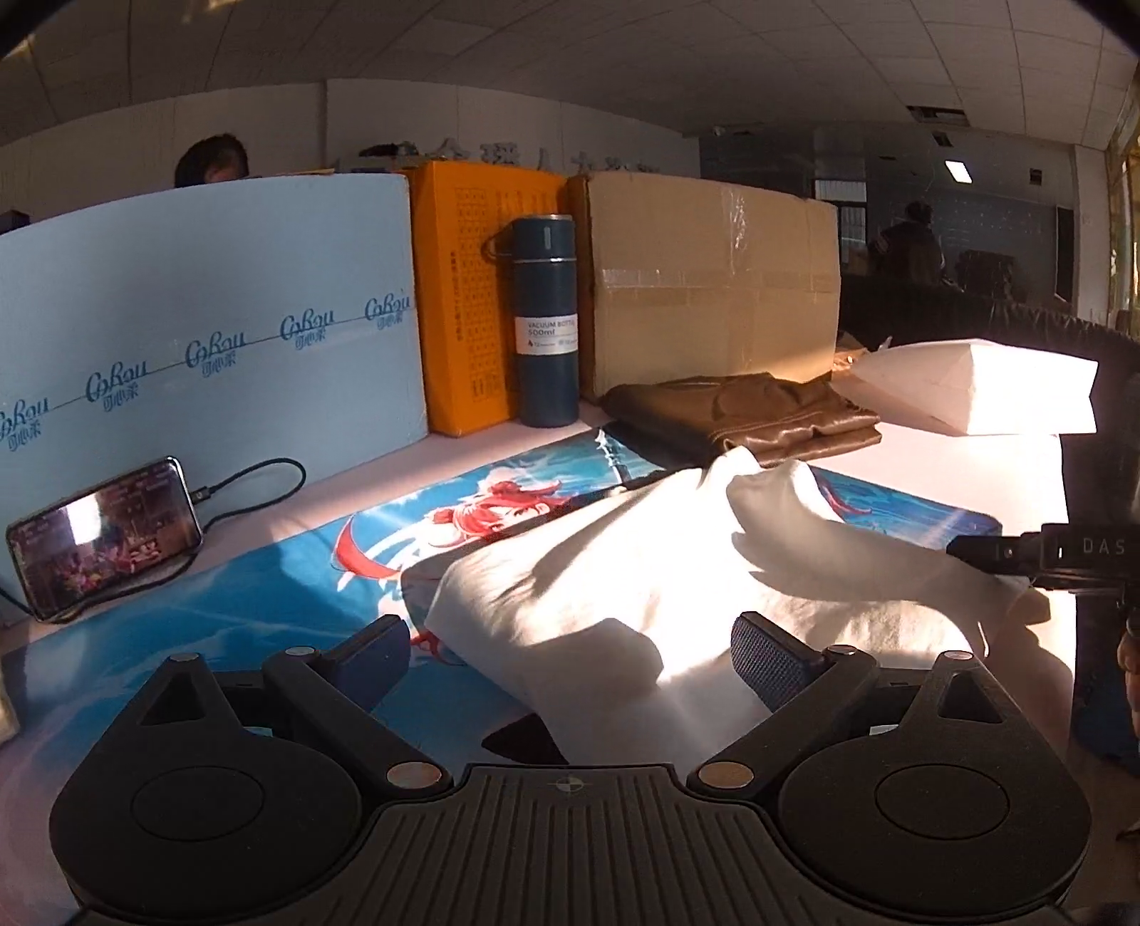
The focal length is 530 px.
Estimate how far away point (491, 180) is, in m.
0.487
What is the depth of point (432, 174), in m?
0.435
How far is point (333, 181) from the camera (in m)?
0.376
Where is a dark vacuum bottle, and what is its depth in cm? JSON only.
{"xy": [546, 321], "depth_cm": 51.4}
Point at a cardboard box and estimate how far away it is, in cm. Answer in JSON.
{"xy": [713, 278], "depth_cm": 61.8}
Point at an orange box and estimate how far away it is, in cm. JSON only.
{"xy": [464, 293], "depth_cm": 50.1}
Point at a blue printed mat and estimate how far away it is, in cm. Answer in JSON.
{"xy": [286, 592], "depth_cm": 28.4}
